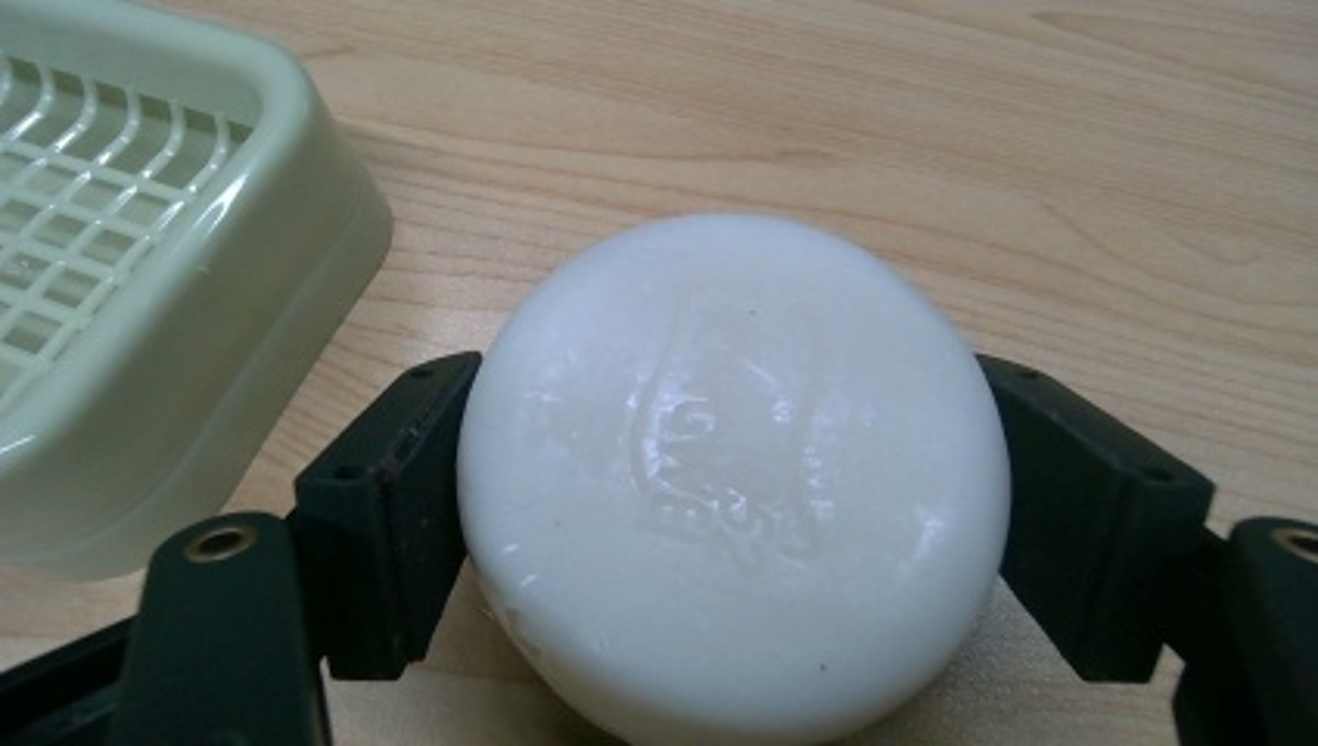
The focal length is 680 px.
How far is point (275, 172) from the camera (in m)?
0.100
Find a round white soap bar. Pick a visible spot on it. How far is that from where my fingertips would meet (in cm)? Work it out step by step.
Where the fingertips would meet: pixel (711, 412), depth ≈ 11.2 cm
Round white soap bar: pixel (735, 452), depth ≈ 6.9 cm
Forward = object depth - fingertip depth = 6.9 - 11.2 = -4.3 cm
Right of the fingertips ≈ -0.1 cm
Down from the fingertips ≈ 0.2 cm
Total distance = √(forward² + right² + down²) = √((-4.3)² + (-0.1)² + 0.2²) = 4.3 cm
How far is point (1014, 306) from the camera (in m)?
0.127
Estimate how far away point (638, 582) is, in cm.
6.5
